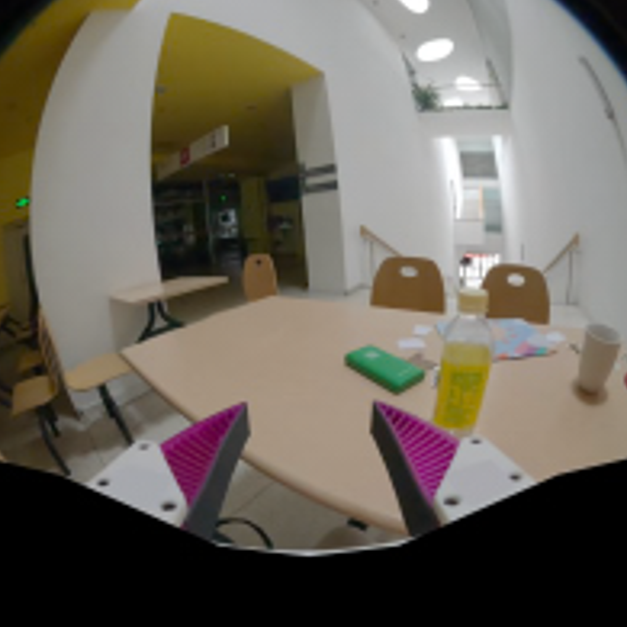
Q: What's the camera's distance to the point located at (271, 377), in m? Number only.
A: 0.47
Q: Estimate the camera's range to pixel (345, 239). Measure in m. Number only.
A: 3.61
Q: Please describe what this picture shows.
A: A two-fingered gripper faces a light-coloured table holding a bottle of yellow liquid, a green rectangular object, a cup and some papers, with chairs and a tall white interior beyond.
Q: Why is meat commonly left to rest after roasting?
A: Resting helps the meat retain its juices when it is carved.
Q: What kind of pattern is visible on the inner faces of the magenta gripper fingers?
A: Parallel ridges or stripes
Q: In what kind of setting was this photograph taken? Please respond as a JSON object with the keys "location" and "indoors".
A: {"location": "public seating area in a building", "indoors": true}
